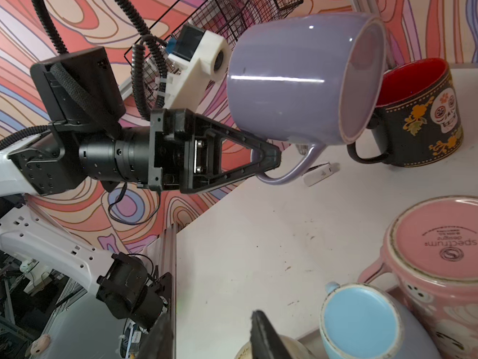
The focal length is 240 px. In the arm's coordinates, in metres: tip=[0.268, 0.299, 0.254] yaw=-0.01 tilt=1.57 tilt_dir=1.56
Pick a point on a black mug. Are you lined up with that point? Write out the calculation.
Black mug: pixel (418, 120)
Spot straight below the gripper: below the picture
Offset right in the picture ≈ 0.252 m
Offset up in the picture ≈ 0.269 m
Picture right, in the arm's axes = (cos(yaw), sin(yaw)) = (cos(-0.01), sin(-0.01)) = (1.000, -0.010)
Picture up, in the arm's axes = (-sin(yaw), cos(yaw)) = (0.010, 1.000)
Move = offset right × picture right + offset up × picture up = 0.252 × (1.000, -0.010) + 0.269 × (0.010, 1.000) = (0.255, 0.266) m
Goal = tip + move = (0.268, 0.299) + (0.255, 0.266) = (0.523, 0.565) m
Distance to move = √(0.255² + 0.266²) = 0.368 m
Lined up (within 0.02 m)? 0.368 ≥ 0.02, so no
